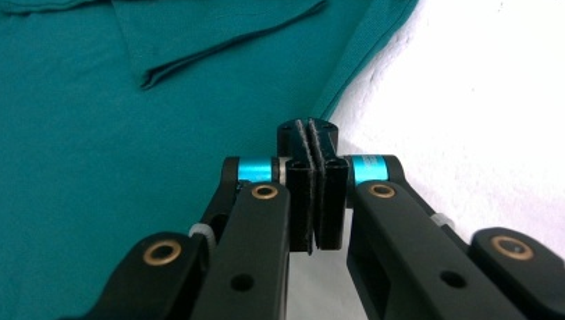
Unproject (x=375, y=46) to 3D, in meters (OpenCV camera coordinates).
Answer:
(0.040, -0.049, 0.130)

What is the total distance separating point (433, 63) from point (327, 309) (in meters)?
0.103

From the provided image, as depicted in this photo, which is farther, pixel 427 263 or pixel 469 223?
pixel 469 223

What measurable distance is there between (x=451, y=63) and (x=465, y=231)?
0.220 feet

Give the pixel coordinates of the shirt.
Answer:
[91,134]

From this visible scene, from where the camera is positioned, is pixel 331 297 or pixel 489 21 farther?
pixel 489 21

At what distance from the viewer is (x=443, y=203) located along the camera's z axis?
3.98 inches

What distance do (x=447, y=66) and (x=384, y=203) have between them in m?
0.081

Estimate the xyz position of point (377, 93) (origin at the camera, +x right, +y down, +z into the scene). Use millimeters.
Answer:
(39, -27, 123)

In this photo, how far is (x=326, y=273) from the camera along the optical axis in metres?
0.101

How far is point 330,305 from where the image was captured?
99 mm

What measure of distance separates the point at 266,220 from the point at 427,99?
0.087 m

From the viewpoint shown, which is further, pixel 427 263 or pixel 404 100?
pixel 404 100

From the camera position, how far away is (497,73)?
11.5cm

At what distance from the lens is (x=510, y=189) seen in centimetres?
9.8

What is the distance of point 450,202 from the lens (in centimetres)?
10.1

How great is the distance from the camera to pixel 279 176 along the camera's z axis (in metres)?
0.090

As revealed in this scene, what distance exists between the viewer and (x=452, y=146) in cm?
10.8
